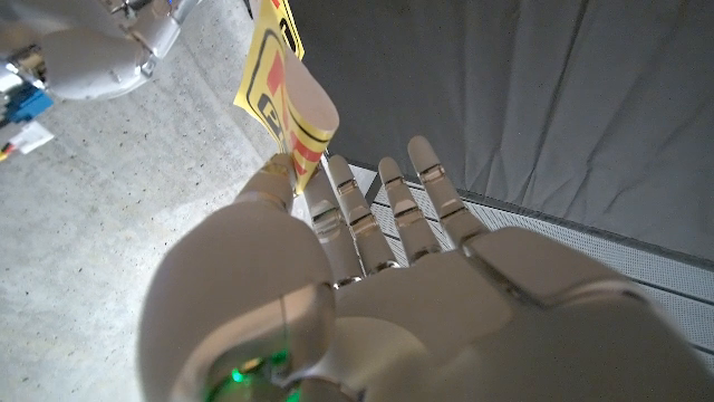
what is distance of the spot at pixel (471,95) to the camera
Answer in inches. 21.9
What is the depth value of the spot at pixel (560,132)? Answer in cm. 51.0
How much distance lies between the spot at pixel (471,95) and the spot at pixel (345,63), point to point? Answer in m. 0.340
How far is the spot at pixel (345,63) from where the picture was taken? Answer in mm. 683
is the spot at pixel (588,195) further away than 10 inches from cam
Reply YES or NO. YES
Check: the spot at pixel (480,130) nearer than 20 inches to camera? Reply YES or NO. NO
